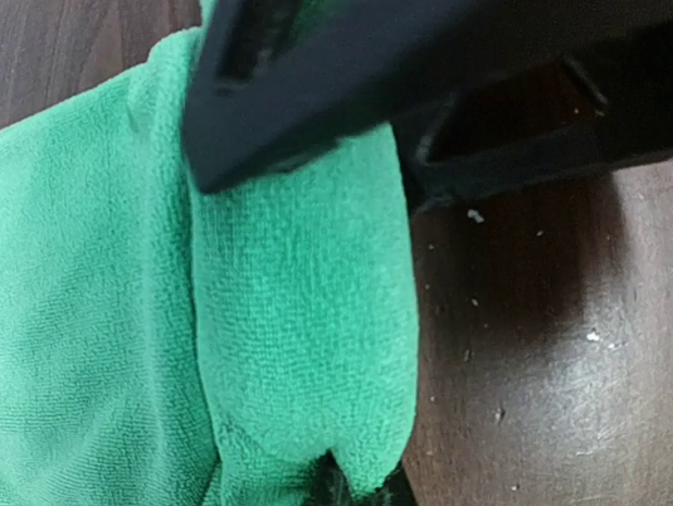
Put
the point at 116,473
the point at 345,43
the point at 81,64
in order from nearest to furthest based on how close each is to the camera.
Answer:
the point at 345,43 → the point at 116,473 → the point at 81,64

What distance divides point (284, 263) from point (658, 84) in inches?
3.49

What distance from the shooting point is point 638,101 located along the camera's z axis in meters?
0.072

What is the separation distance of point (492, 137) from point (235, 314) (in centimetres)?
8.5

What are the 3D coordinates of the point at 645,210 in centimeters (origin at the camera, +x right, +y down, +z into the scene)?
(9.6, -1.3, 10.7)

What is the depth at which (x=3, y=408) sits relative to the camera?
0.347ft

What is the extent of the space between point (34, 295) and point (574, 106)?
0.583 feet

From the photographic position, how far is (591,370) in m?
0.106

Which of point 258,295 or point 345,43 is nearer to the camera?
point 345,43

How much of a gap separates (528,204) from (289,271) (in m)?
0.074

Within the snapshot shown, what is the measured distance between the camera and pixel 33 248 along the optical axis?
0.111m

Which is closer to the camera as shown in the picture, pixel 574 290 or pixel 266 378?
pixel 266 378

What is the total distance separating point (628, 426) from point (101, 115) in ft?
0.617

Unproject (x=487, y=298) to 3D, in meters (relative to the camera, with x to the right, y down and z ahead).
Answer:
(0.041, 0.013, 0.111)

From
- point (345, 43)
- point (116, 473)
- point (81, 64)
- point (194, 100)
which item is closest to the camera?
point (345, 43)

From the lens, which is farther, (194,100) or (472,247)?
(472,247)

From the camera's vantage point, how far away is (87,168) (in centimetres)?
11.0

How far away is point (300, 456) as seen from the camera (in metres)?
0.080

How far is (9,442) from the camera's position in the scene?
0.105 meters

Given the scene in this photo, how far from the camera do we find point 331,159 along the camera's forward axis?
0.077 meters

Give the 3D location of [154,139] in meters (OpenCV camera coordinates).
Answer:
(-0.047, -0.029, 0.099)

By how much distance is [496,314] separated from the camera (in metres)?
0.111

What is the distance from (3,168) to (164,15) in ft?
0.258
